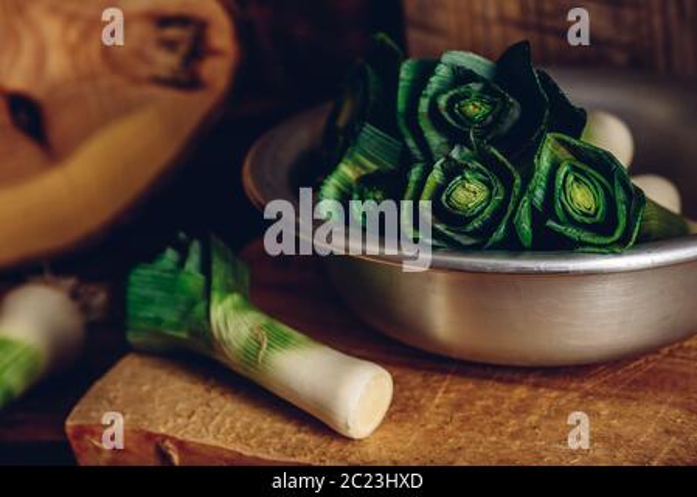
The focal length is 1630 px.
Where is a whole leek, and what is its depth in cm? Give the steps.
Location: (247, 337)
Endpoints: (135, 269), (384, 415)
Size in the image = sqrt((384 - 135)**2 + (415 - 269)**2) = 289 px
True size ~ 15.0 cm
Distance = focal length * true size / size in the image = 1630 * 15.0 / 289 = 84.6 cm
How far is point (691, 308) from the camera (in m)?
0.790
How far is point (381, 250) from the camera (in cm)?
77.1
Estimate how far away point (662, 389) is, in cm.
81.2
